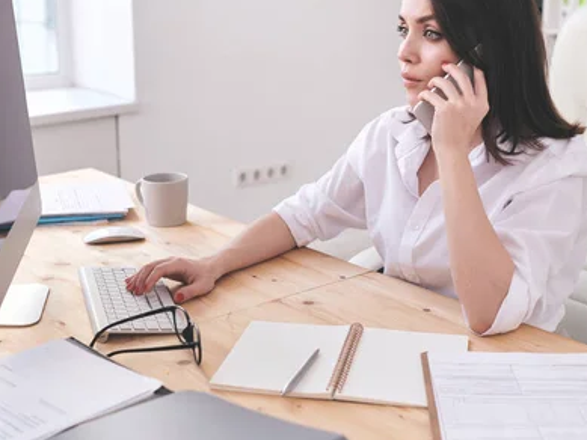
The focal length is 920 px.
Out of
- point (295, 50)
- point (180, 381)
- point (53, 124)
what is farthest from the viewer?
point (295, 50)

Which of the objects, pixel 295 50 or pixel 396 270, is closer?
pixel 396 270

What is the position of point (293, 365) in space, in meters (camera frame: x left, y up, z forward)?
(0.00, -0.18, 1.13)

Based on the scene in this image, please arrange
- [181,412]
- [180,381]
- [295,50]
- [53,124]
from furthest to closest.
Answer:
1. [295,50]
2. [53,124]
3. [180,381]
4. [181,412]

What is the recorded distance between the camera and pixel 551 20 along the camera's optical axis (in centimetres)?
329

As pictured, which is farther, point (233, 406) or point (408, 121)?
point (408, 121)

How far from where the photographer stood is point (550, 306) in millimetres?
1466

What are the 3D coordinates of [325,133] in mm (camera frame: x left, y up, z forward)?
(-124, 339, 3584)

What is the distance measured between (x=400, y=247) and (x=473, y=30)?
38 cm

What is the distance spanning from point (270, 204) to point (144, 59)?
778mm

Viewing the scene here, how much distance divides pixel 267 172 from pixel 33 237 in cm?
181

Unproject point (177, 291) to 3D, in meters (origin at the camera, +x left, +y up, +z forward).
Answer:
(0.18, -0.11, 1.39)

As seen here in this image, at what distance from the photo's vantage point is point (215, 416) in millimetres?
874

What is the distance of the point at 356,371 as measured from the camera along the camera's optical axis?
44.2 inches

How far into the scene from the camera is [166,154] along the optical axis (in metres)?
3.15

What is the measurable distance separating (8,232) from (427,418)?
61 centimetres

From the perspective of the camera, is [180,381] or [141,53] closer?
[180,381]

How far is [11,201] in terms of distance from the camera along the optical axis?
1267mm

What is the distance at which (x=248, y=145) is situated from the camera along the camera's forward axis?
3.37 m

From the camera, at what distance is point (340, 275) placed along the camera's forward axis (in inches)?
58.7

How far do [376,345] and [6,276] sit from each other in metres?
0.51

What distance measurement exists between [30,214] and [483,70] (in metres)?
0.75

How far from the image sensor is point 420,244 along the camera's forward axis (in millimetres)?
1538
